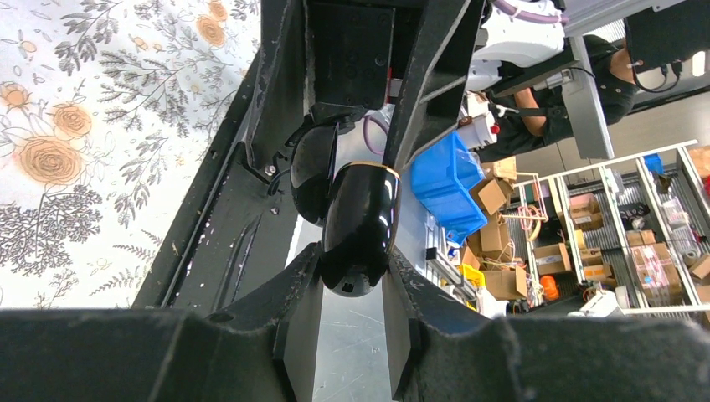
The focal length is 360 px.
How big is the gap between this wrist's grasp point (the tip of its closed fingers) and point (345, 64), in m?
0.098

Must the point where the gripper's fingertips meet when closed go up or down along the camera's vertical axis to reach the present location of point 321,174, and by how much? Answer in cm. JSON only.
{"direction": "up", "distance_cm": 2.8}

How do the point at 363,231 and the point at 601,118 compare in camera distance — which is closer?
the point at 363,231

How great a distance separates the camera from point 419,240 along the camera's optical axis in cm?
81.0

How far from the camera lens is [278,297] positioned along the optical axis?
0.086 meters

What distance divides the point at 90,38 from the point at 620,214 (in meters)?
4.171

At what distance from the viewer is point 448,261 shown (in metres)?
0.851

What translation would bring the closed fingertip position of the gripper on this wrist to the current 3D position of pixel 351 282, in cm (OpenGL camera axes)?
(0.0, -0.5, 3.8)

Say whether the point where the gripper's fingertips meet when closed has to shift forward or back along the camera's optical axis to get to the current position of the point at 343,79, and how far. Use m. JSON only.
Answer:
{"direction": "forward", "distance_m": 0.041}

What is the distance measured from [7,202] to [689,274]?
3926 millimetres

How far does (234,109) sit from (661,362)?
0.489 m

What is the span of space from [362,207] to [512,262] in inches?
144.18

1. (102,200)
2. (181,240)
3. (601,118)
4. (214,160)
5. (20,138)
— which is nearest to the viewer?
(20,138)

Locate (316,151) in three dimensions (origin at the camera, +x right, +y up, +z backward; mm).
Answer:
(-13, 17, -116)

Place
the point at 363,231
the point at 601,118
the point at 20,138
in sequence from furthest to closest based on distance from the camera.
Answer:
the point at 601,118 → the point at 20,138 → the point at 363,231

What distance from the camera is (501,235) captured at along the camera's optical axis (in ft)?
11.375

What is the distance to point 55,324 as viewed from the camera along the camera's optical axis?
3.3 centimetres

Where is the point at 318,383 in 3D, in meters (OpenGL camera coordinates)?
(-0.049, -0.229, -0.461)

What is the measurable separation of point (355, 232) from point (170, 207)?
320mm

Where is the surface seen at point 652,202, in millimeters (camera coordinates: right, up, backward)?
(2698, 24, -3245)

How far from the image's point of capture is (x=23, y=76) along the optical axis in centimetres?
28.7

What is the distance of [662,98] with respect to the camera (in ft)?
11.504

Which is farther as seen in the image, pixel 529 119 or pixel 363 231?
pixel 529 119

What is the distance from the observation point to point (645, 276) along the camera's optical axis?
9.619 ft

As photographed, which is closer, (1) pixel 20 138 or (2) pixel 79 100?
(1) pixel 20 138

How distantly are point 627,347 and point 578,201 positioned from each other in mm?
4325

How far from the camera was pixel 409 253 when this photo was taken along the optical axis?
760 mm
